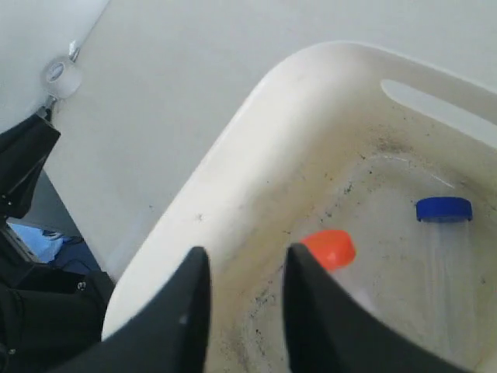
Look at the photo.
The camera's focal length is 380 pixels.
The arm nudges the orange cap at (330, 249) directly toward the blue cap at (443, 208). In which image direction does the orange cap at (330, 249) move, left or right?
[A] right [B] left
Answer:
A
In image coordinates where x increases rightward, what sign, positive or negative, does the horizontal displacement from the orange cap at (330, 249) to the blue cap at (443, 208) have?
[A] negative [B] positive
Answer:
B
